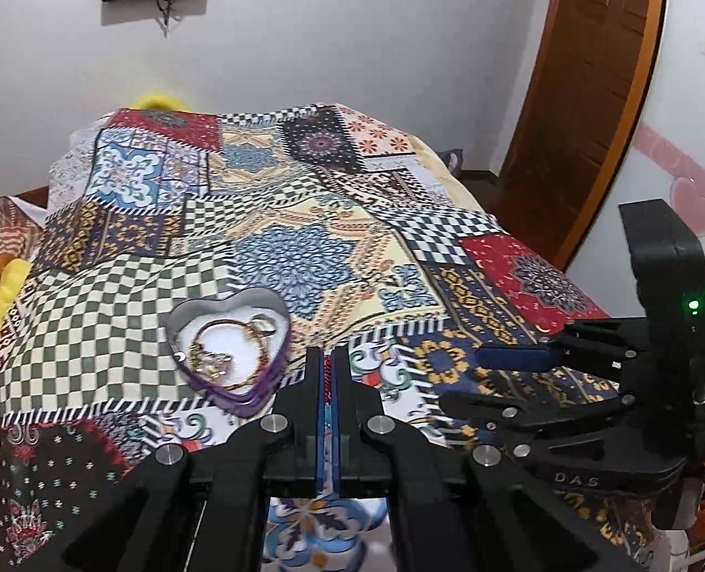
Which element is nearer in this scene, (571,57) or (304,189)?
(304,189)

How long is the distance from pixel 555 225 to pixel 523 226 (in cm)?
26.5

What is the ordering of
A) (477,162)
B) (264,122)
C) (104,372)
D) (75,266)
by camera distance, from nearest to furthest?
(104,372) → (75,266) → (264,122) → (477,162)

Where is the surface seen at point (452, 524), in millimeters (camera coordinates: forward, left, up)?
(50, -20, -45)

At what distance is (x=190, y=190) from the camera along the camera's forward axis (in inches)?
18.53

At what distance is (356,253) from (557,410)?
0.809ft

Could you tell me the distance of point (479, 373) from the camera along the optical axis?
0.775ft

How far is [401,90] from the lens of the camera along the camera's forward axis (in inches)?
59.15

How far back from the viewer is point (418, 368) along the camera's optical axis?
0.775ft

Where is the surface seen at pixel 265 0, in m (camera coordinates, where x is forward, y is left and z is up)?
(0.938, 0.318, 1.119)

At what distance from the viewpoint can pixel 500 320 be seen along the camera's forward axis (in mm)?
303

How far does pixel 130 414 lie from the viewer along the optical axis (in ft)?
0.65

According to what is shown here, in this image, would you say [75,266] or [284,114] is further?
[284,114]

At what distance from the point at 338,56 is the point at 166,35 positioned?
0.75 m

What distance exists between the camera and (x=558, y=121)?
155.6cm

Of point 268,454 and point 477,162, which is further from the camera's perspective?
point 477,162

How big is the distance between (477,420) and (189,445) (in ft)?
0.62

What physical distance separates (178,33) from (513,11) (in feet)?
6.01

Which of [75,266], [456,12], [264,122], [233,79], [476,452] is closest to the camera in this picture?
[476,452]

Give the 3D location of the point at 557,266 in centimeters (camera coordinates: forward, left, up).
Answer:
(124.9, -87.8, 7.2)

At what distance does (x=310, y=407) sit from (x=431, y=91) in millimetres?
1885

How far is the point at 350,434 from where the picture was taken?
81mm

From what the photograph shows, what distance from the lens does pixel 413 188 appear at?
2.079 ft
